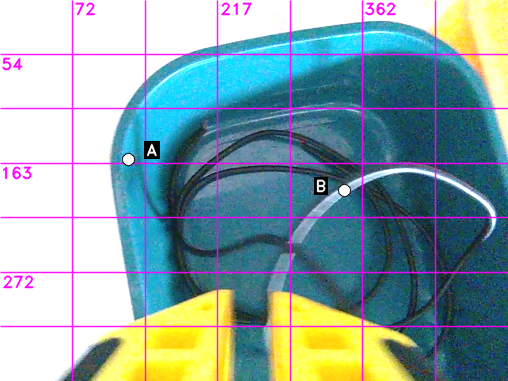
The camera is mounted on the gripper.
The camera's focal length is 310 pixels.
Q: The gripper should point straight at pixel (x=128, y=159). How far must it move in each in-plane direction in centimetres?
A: Pointing the fingers straight at pixel (x=128, y=159) calls for a shift of 4.9 cm left and 3.0 cm up.
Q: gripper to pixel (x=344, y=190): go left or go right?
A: With respect to the fingers, pixel (x=344, y=190) is located on the right.
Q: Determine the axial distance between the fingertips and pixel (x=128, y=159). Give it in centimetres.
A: The remaining forward travel before the fingers are even with pixel (x=128, y=159) is 4.7 cm.
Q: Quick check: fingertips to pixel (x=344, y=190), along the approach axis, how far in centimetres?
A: The approach depth from the fingertips to pixel (x=344, y=190) is about 10.1 cm.
